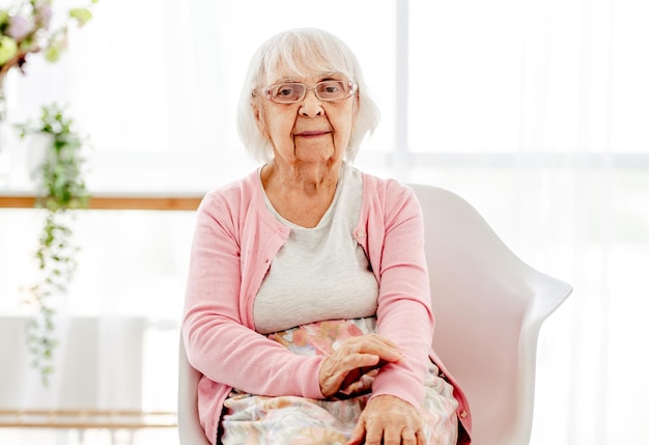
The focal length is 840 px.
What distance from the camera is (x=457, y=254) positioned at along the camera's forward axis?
2.04 m

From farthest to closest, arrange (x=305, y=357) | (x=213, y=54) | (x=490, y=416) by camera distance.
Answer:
1. (x=213, y=54)
2. (x=490, y=416)
3. (x=305, y=357)

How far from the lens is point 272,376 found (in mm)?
1579

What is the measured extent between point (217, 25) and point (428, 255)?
107 centimetres

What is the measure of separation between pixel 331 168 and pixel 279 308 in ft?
1.09

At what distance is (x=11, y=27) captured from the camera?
1.21 meters

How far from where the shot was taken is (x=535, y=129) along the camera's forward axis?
263 centimetres

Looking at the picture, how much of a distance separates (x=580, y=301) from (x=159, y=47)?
158 cm

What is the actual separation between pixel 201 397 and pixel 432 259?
0.69 metres

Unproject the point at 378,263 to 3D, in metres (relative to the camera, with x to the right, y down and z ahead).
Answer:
(0.12, 0.09, 1.78)

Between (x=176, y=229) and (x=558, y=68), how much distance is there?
1.33 metres

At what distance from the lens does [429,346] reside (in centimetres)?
171

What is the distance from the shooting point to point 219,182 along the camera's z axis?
269 centimetres

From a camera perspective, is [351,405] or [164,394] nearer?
[351,405]

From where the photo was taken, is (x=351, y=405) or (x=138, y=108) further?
(x=138, y=108)

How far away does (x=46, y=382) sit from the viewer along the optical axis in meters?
2.73

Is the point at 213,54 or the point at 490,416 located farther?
the point at 213,54

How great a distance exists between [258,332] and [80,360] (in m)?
1.32

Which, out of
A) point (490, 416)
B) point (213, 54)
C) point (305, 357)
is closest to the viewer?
point (305, 357)

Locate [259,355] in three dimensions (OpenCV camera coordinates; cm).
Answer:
(-12, 25, 160)

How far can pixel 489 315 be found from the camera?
1.96 metres

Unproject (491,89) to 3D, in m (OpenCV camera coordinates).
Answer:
(0.53, -0.42, 2.66)

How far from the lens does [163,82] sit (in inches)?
105
